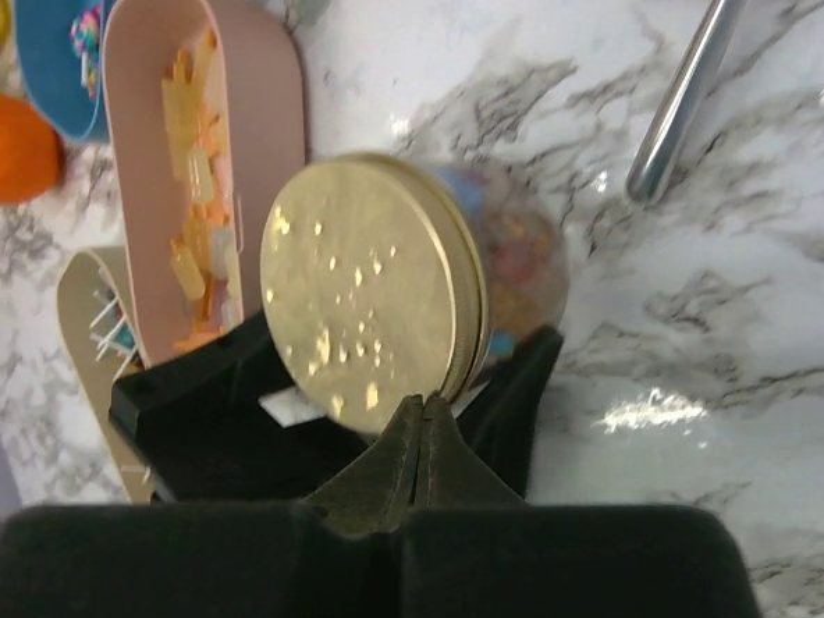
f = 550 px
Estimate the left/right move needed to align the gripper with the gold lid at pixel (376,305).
Left 0.014m
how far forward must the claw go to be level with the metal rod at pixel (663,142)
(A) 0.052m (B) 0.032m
(A)
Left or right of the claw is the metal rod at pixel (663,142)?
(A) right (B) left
(A)
